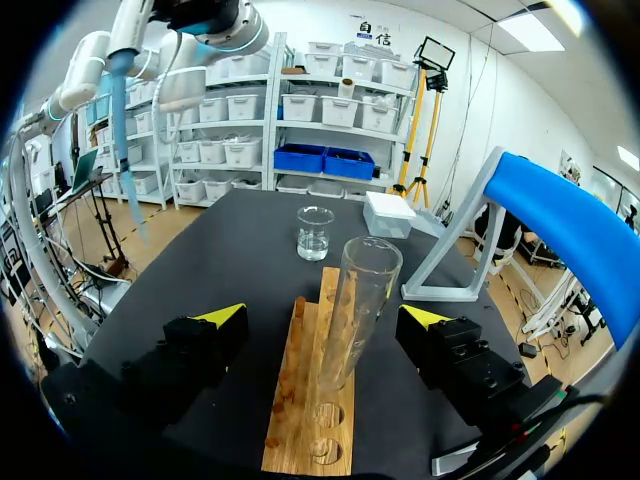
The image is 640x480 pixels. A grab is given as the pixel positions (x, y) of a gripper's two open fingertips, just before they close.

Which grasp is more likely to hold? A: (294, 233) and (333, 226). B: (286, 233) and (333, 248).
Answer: A

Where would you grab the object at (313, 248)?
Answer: [[291, 227], [337, 231]]

